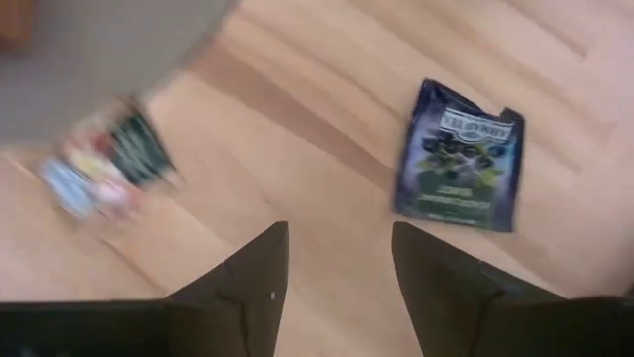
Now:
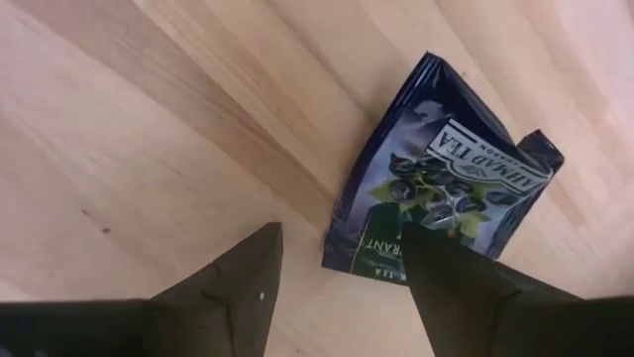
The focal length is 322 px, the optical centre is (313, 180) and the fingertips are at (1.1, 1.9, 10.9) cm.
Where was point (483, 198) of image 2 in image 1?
[488, 155]
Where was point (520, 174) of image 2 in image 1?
[496, 128]
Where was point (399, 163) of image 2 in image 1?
[426, 141]
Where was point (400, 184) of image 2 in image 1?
[432, 157]
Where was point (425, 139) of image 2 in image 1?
[436, 122]
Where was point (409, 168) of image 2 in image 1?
[433, 143]
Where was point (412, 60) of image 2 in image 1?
[418, 85]
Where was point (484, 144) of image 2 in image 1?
[468, 115]
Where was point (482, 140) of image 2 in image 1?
[466, 113]
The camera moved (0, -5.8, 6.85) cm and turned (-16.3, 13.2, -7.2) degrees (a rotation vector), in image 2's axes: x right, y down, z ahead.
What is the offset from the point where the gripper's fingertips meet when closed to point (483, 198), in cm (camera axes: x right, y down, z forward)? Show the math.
Same point in image 1: (488, 155)
Lens distortion: small
Without the rotation = (488, 155) rotated by (16.3, -13.2, 7.2) degrees = (415, 82)
Shift in y = 82 − 198 = -116 px
Pixels from centre = 82 − 180 = -98 px
Depth = (focal length × move down − pixels from centre × move ahead) / shift = (322 × (-5.8) − (-98) × 6.85) / (-116) = (-1867.6 − (-671.3)) / (-116) = -1196.3 / (-116) = 10.3 cm
Right of the camera = (x − centre x) × depth / focal length = (483 − 313) × 10.3 / 322 = 5.4 cm
Down from the camera = (y − centre y) × depth / focal length = (198 − 180) × 10.3 / 322 = 0.6 cm
From the fingertips = (right, down, depth) − fingertips = (5.4, 0.6, 10.3) − (1.1, 1.9, 10.9) = (4.3, -1.3, -0.6) cm
If I closed now, would that point be between the fingertips? maybe
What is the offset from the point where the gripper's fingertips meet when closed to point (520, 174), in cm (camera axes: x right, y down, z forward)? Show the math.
Same point in image 1: (496, 128)
Lens distortion: small
Without the rotation = (496, 128) rotated by (16.3, -13.2, 7.2) degrees = (428, 57)
Shift in y = 57 − 174 = -117 px
Pixels from centre = 57 − 180 = -123 px
Depth = (focal length × move down − pixels from centre × move ahead) / shift = (322 × (-5.8) − (-123) × 6.85) / (-117) = (-1867.6 − (-842.55)) / (-117) = -1025.05 / (-117) = 8.8 cm
Right of the camera = (x − centre x) × depth / focal length = (520 − 313) × 8.8 / 322 = 5.7 cm
Down from the camera = (y − centre y) × depth / focal length = (174 − 180) × 8.8 / 322 = -0.2 cm
From the fingertips = (right, down, depth) − fingertips = (5.7, -0.2, 8.8) − (1.1, 1.9, 10.9) = (4.6, -2.1, -2.1) cm
If I closed now, would that point be between the fingertips? no
